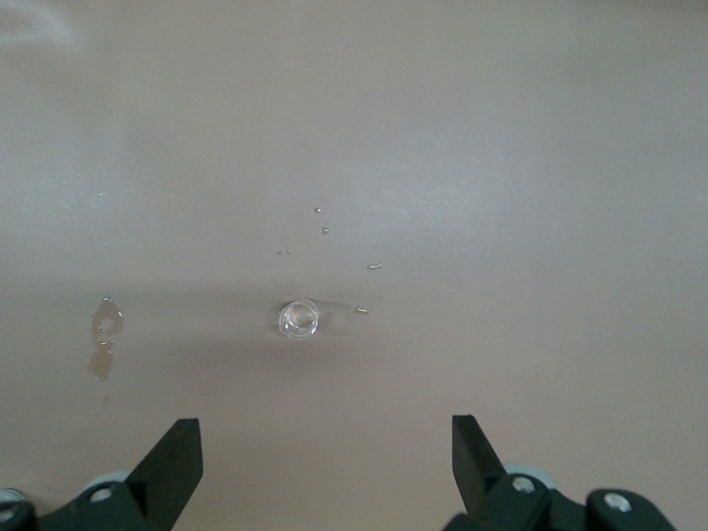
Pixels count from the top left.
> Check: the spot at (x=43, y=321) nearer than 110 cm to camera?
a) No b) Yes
b)
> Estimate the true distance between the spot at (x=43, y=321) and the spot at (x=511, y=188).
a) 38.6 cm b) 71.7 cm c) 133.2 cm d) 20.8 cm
b)
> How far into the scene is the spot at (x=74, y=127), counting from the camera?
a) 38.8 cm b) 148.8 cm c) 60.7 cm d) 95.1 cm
c)
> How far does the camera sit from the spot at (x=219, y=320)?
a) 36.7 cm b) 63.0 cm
b)
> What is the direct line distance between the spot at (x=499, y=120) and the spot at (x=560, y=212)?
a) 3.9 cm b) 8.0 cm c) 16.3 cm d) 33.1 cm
c)
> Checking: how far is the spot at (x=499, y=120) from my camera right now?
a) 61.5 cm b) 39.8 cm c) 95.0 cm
a)
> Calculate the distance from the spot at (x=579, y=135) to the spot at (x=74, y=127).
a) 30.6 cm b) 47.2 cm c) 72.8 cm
c)
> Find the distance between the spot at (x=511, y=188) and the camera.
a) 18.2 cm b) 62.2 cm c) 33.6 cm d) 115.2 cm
b)
